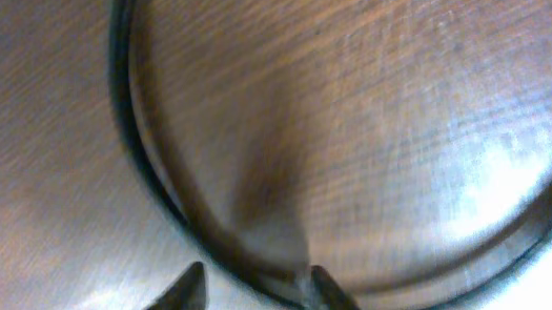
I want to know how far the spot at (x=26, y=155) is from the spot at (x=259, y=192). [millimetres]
Roughly 81 millimeters
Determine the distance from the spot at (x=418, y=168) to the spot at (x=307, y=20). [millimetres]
Roughly 47 millimeters
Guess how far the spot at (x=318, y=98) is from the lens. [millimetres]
Roughly 89 millimeters
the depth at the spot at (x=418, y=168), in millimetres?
Roughly 90 millimeters
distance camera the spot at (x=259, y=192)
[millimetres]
Roughly 100 millimeters
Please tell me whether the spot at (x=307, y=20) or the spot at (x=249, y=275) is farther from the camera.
The spot at (x=249, y=275)
